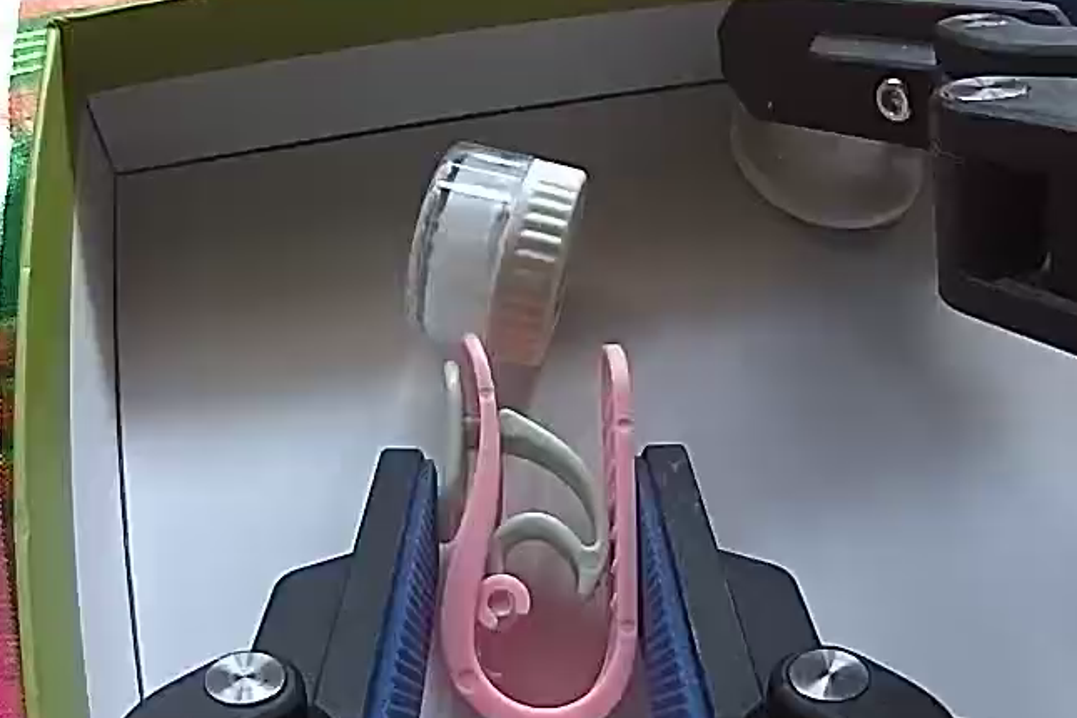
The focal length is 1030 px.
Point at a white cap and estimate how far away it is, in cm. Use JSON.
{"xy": [495, 224], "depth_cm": 12.6}
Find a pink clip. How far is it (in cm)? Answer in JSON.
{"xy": [541, 647], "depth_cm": 11.7}
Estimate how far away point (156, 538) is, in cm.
12.4
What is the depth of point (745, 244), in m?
0.158
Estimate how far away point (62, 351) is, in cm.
11.4
